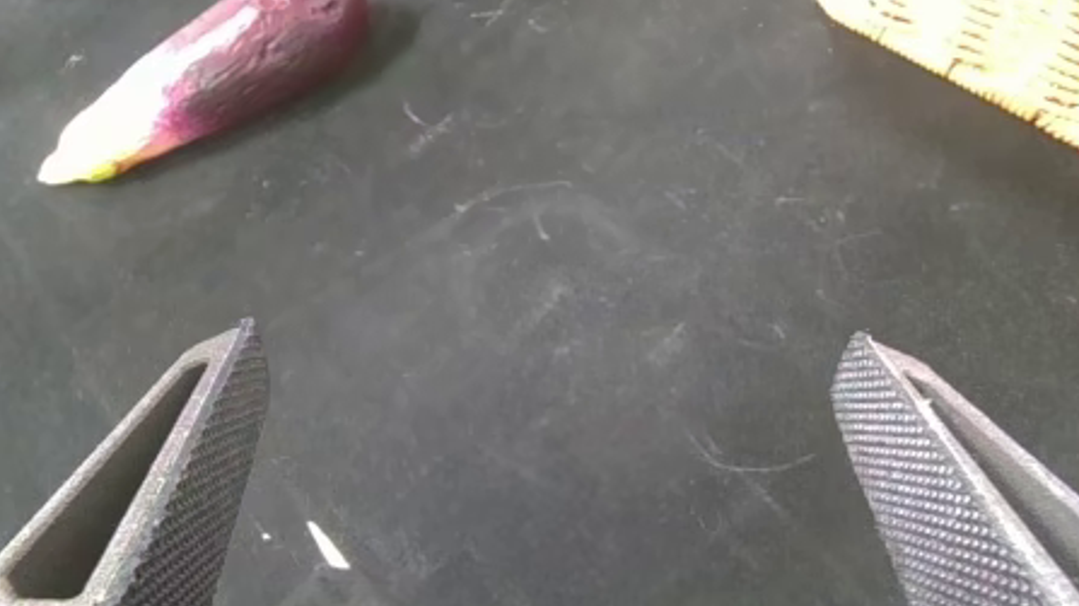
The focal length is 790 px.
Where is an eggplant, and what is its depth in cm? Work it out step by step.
Position in the image: (281, 35)
Opposite edges: (173, 35), (224, 126)
Size in pixels = √((224 - 173)² + (126 - 35)²) = 104 px
True size ≈ 4.2 cm
Distance = focal length · true size / size in pixels = 790 · 4.2 / 104 = 31.9 cm
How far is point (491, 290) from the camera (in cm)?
28.5
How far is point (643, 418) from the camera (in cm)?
25.3
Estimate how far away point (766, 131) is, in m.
0.279
